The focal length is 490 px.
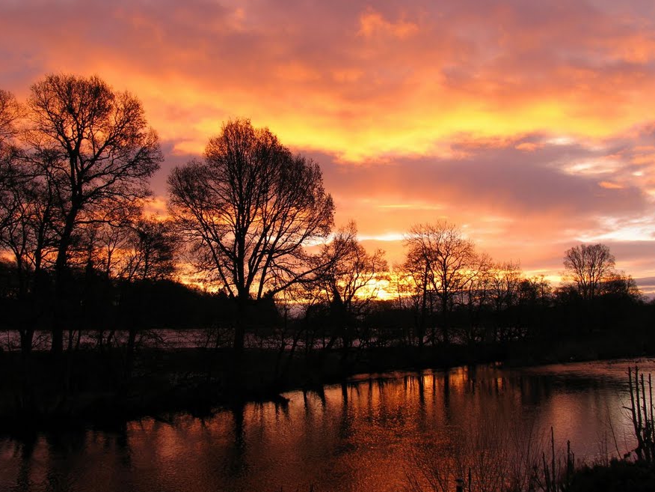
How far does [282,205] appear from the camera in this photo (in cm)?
2840

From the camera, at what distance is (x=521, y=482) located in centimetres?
1093

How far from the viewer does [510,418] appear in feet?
64.2

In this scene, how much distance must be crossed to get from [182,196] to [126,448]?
13637 millimetres

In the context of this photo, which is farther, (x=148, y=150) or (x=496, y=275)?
(x=496, y=275)

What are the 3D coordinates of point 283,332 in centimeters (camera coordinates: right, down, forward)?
(-282, 554, 3169)

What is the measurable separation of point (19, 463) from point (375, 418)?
13248 millimetres

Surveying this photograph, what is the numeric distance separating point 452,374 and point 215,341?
65.8ft

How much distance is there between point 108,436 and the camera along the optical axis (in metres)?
19.2

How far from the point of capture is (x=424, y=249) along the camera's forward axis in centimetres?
5219

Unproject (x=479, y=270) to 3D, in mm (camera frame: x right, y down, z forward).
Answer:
(17026, 2768, 55015)

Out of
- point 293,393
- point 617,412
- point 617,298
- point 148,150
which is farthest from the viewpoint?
point 617,298

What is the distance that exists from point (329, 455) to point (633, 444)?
9.40 meters

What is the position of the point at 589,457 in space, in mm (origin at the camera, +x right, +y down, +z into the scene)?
(7415, 5990, 13874)

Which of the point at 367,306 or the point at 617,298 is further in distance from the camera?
the point at 617,298

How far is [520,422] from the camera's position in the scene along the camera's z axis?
739 inches

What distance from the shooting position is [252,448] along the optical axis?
17088 millimetres

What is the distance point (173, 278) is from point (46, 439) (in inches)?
421

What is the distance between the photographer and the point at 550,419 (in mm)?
19364

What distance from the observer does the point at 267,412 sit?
23977mm

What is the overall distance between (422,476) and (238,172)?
19.0m

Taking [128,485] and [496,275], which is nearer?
[128,485]

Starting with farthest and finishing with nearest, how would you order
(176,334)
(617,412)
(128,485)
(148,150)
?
1. (176,334)
2. (148,150)
3. (617,412)
4. (128,485)
